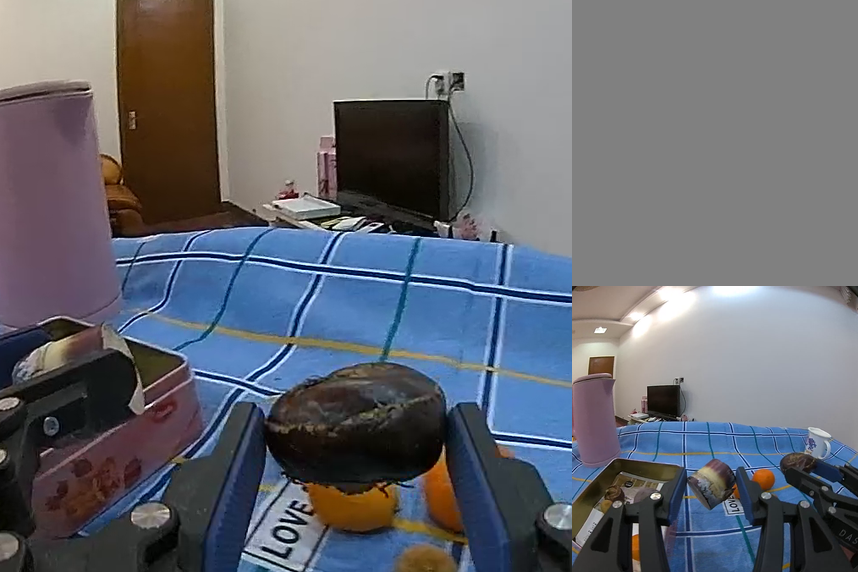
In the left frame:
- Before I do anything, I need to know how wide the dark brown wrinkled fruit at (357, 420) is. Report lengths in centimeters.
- 2.8 centimeters wide.
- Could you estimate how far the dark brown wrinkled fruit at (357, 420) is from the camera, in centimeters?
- Estimated at 10.6 centimeters.
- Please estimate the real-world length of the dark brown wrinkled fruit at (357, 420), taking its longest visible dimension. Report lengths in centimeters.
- It measures roughly 4.1 centimeters.
